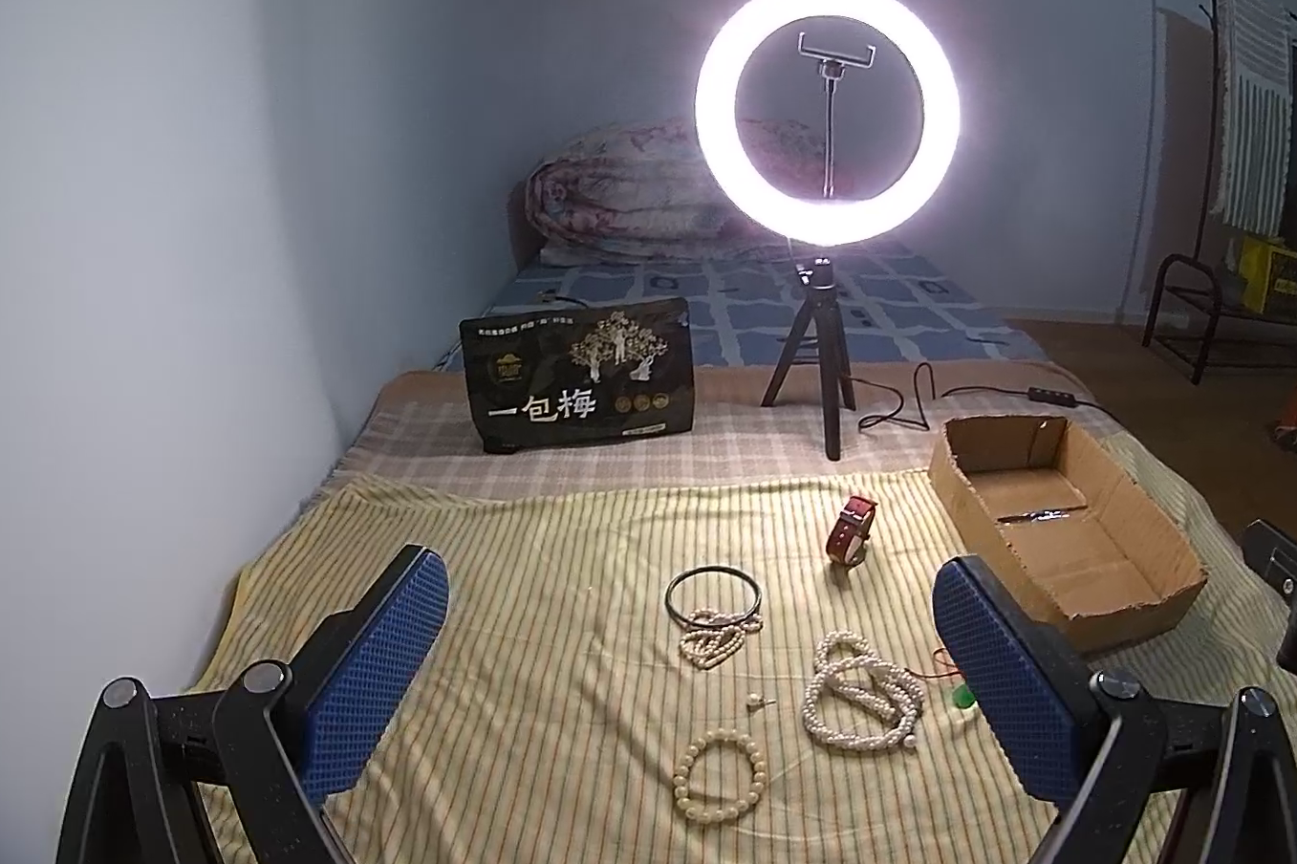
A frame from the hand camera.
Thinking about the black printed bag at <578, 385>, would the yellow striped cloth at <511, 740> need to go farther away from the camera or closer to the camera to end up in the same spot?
farther

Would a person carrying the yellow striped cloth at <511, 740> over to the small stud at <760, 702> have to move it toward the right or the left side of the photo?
right

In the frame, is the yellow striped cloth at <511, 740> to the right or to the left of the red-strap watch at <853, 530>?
left

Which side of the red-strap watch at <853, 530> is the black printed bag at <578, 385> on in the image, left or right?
left

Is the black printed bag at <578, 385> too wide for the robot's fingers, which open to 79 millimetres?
yes

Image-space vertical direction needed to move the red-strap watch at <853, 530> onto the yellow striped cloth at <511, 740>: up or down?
down

